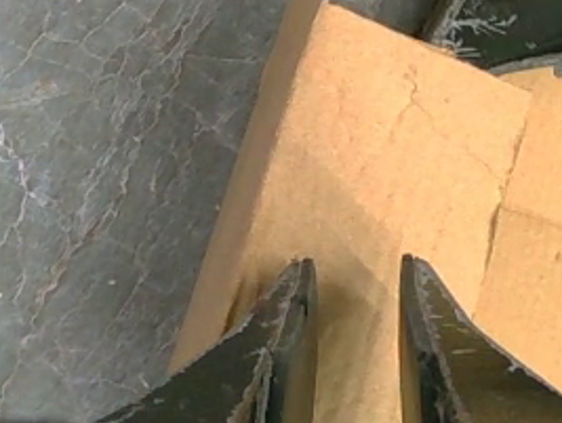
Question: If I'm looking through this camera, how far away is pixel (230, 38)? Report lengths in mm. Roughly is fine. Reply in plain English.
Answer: Roughly 249 mm.

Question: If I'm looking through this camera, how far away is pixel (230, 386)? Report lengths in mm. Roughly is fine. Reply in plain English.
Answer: Roughly 92 mm.

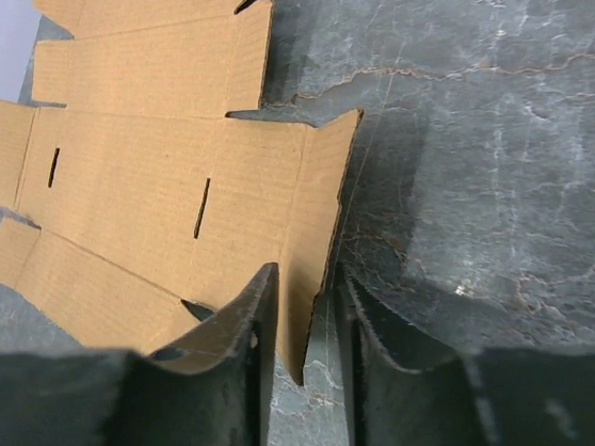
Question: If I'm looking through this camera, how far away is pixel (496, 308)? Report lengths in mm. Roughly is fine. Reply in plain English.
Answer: Roughly 121 mm.

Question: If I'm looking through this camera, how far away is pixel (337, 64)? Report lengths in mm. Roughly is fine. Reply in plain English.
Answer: Roughly 167 mm.

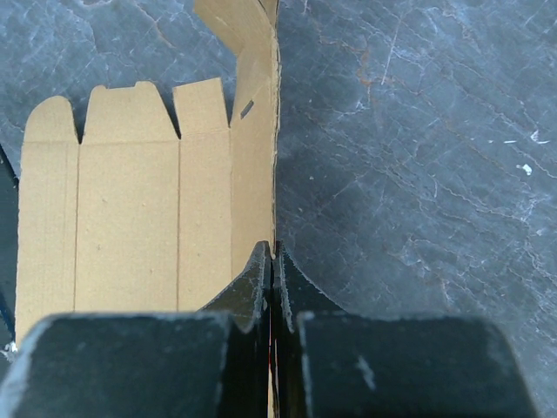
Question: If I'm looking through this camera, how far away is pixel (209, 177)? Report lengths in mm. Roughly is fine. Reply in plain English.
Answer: Roughly 271 mm.

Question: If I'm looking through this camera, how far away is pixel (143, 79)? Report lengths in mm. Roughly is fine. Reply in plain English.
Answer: Roughly 297 mm.

